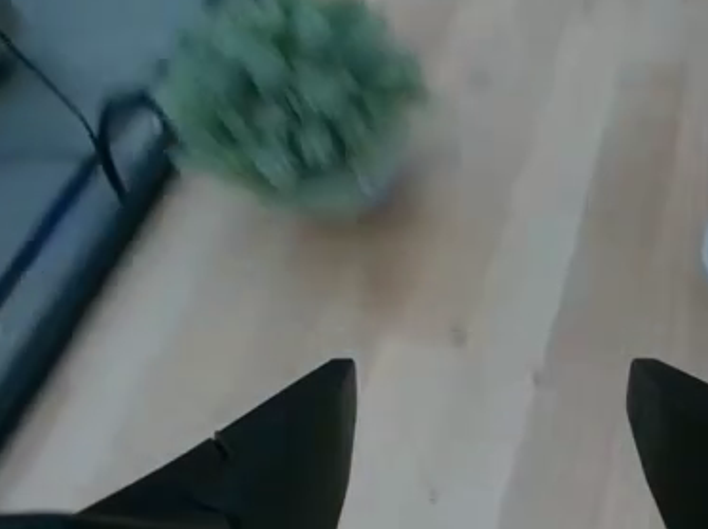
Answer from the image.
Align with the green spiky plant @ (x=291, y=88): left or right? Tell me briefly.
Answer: To line up with the green spiky plant @ (x=291, y=88), the gripper must shift left.
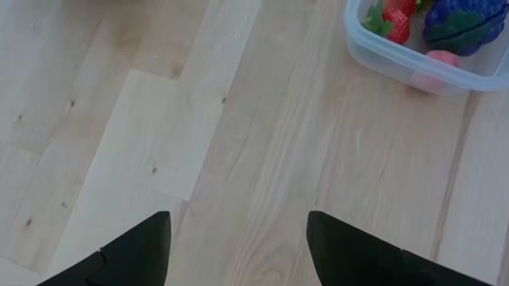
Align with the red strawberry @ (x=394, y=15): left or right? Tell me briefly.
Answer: To line up with the red strawberry @ (x=394, y=15), the gripper must shift right.
